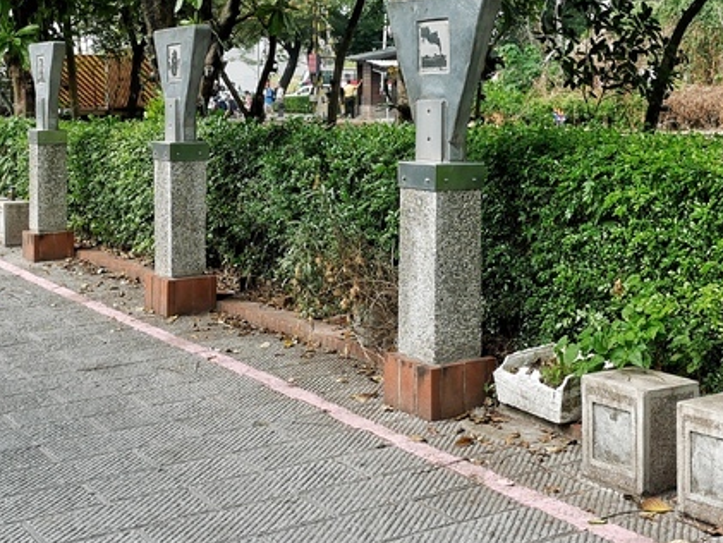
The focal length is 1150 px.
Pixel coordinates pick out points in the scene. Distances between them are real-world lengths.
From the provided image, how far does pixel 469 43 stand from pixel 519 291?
1.42m

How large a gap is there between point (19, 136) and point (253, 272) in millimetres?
5748

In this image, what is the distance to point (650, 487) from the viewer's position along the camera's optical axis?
15.8ft

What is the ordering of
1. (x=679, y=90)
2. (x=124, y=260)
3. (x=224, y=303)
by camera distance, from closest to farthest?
(x=224, y=303)
(x=124, y=260)
(x=679, y=90)

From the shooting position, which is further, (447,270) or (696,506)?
(447,270)

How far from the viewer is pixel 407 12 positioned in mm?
6138

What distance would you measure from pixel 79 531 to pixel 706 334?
2698 mm

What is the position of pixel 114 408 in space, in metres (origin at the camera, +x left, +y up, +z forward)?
(1.32, -0.72, 6.54)

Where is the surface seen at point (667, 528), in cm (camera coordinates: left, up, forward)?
(-119, -99, 452)

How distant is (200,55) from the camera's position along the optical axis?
8491 mm

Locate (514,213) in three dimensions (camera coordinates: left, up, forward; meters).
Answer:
(-0.84, 0.32, 6.31)

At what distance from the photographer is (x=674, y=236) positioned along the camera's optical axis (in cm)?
525

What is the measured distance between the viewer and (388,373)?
6.34m

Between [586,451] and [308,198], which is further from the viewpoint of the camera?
[308,198]

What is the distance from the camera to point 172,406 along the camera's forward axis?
21.4 ft

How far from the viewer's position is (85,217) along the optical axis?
478 inches

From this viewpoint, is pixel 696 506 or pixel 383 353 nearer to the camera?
pixel 696 506

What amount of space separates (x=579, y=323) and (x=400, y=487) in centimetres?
142

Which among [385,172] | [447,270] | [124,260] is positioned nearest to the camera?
[447,270]

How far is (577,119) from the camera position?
69.9ft

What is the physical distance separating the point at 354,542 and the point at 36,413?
2588 mm

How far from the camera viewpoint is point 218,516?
4.85 metres

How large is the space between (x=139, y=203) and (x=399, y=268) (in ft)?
15.8
